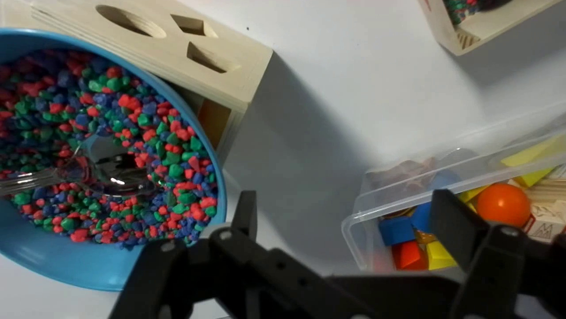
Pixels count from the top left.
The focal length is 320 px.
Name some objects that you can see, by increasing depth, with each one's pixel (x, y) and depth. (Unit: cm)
- colored pebble: [51, 101], 18.5 cm
- blue bowl: [89, 265], 24.4 cm
- wooden shape sorter box: [219, 70], 25.3 cm
- wooden block: [476, 30], 26.3 cm
- yellow block: [550, 148], 33.2 cm
- clear plastic container: [471, 160], 33.3 cm
- orange ball: [506, 204], 34.3 cm
- wooden block: [544, 223], 34.7 cm
- wooden block: [547, 191], 35.9 cm
- blue block: [398, 230], 38.2 cm
- wooden block: [407, 255], 39.3 cm
- wooden block: [421, 237], 39.8 cm

